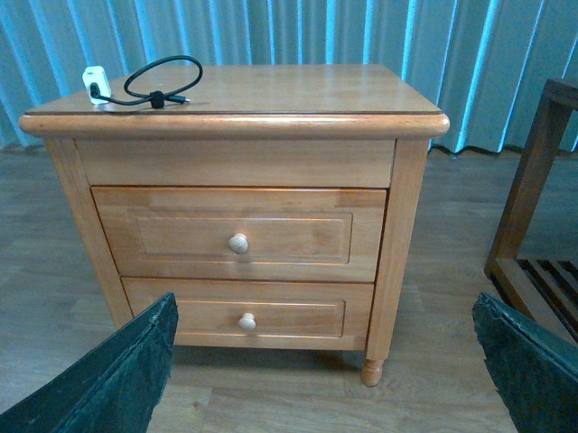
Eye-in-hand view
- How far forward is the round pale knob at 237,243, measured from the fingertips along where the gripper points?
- about 30.6 centimetres
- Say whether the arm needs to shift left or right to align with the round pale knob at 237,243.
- left
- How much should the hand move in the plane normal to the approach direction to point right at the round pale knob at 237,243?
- left by 7.5 centimetres, then down by 18.4 centimetres
